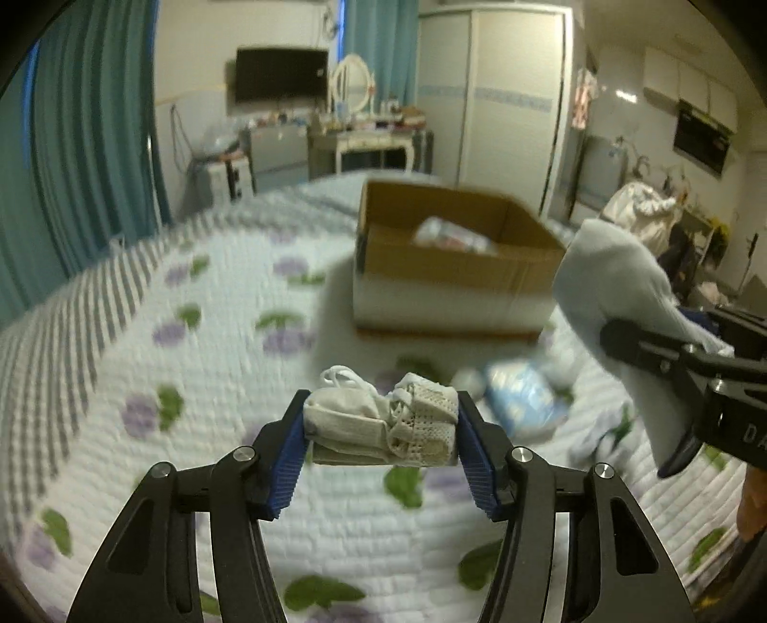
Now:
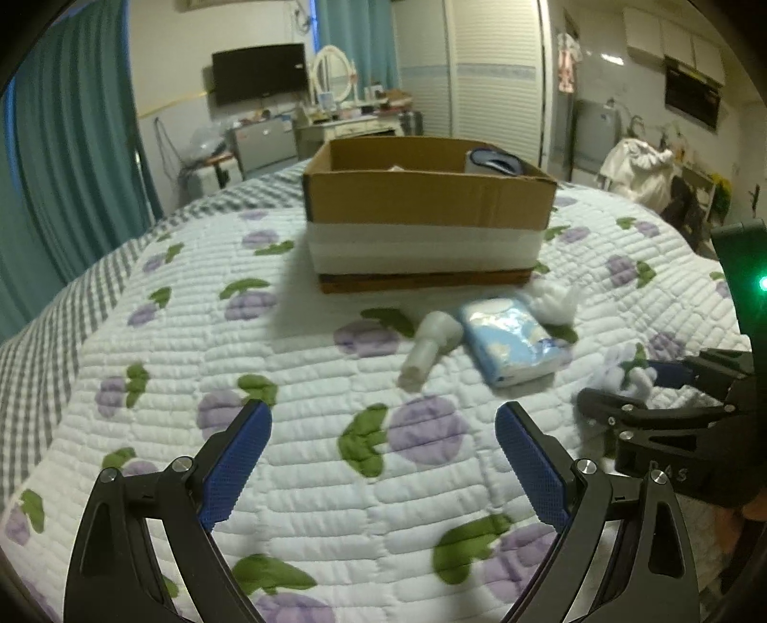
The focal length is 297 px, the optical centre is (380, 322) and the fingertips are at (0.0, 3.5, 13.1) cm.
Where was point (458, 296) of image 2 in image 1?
[478, 351]
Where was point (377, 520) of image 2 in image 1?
[417, 543]
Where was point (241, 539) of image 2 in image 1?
[296, 563]
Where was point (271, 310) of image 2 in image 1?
[310, 347]
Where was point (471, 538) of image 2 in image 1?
[489, 556]
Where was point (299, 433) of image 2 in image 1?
[347, 472]
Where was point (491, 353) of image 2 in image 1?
[507, 415]
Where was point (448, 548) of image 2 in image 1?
[471, 563]
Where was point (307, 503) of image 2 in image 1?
[357, 531]
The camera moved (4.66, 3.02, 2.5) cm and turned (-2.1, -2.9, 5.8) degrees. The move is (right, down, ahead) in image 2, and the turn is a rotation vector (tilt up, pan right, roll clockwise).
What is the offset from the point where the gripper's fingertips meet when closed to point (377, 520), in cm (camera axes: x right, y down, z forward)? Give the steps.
Same point in image 1: (417, 543)
Lens distortion: too large to triangulate
Depth by eye ≈ 12.8 cm
Right of the camera ≈ -0.2 cm
Down from the camera ≈ 10.2 cm
Offset = (right, down, depth) - fingertips = (-0.2, 10.2, 12.8) - (0.0, 3.5, 13.1) = (-0.2, 6.7, -0.3) cm
Between the fingers? no
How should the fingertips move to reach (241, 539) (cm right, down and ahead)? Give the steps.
Same point in image 1: (296, 563)
Lens distortion: too large to triangulate
Depth by eye ≈ 11.9 cm
Right of the camera ≈ -7.8 cm
Down from the camera ≈ 12.2 cm
Offset = (right, down, depth) - fingertips = (-7.8, 12.2, 11.9) - (0.0, 3.5, 13.1) = (-7.8, 8.7, -1.2) cm
Between the fingers? no
